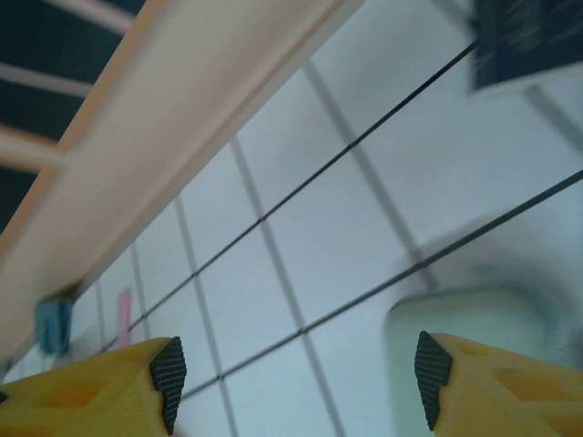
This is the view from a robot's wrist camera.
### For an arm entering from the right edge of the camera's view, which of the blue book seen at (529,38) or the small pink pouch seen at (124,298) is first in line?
The blue book.

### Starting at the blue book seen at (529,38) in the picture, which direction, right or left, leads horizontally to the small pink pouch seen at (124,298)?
Left.

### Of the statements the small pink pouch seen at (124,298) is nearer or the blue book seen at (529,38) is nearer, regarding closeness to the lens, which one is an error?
The small pink pouch is nearer.

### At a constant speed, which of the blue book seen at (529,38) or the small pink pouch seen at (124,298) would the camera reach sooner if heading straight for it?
The blue book.

